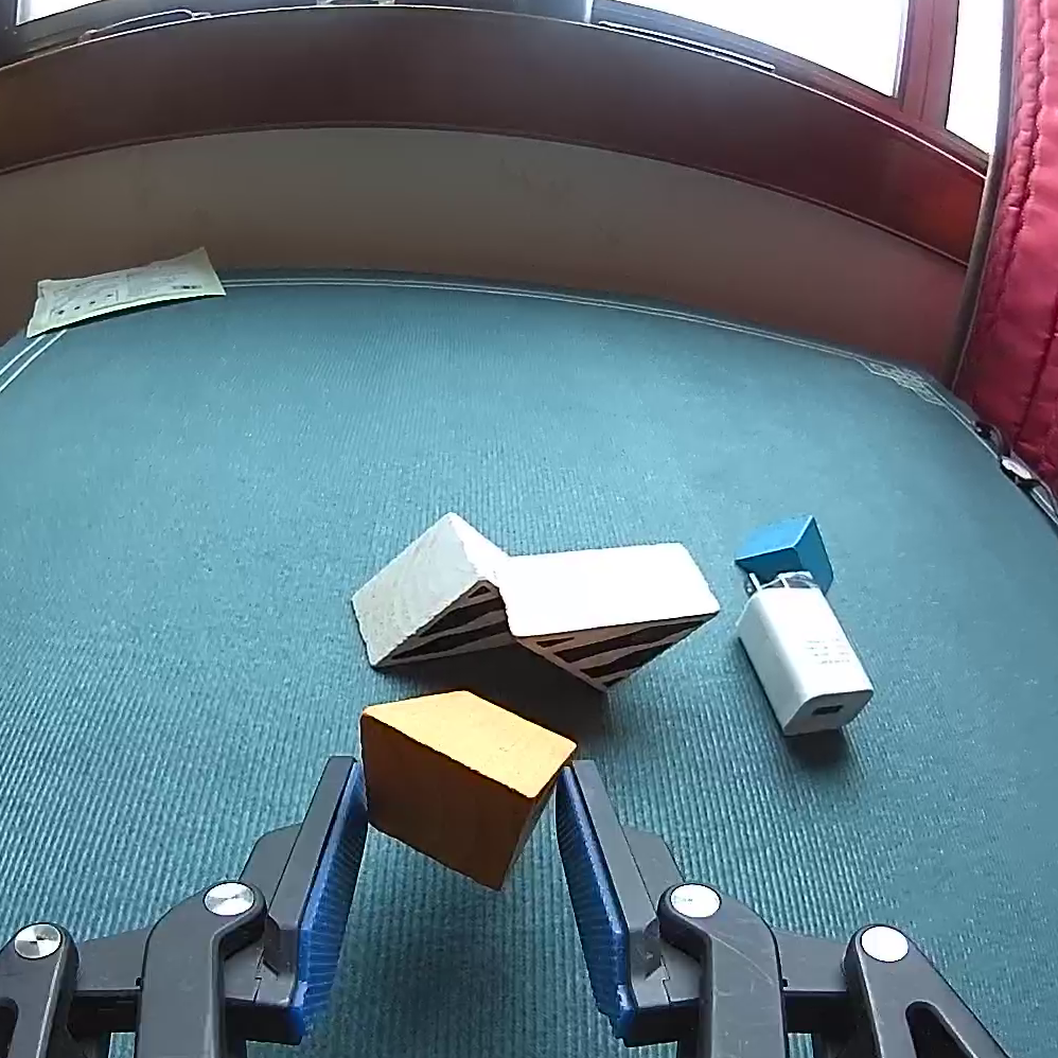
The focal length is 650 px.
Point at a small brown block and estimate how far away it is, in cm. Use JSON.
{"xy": [458, 774], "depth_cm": 9.8}
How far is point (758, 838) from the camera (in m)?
0.151
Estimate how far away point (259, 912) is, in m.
0.075
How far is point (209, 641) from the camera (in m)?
0.183
